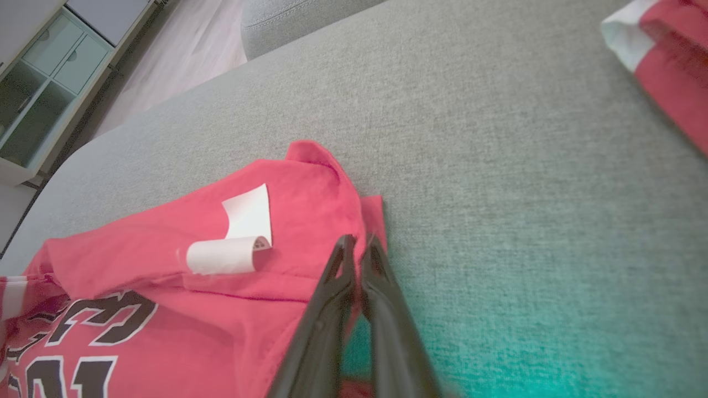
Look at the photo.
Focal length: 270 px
(1) Is the spot at pixel <619, 354> more remote from the camera than the spot at pixel <261, 227>?
A) No B) Yes
Solution: A
(2) How much extra distance from the camera does the spot at pixel <485, 104> have compared with the spot at pixel <535, 262>?
A) 8 mm B) 32 mm C) 17 mm
Solution: B
(3) Camera distance of the spot at pixel <110, 86>?
A) 3224 mm B) 1208 mm C) 1973 mm D) 739 mm
Solution: C
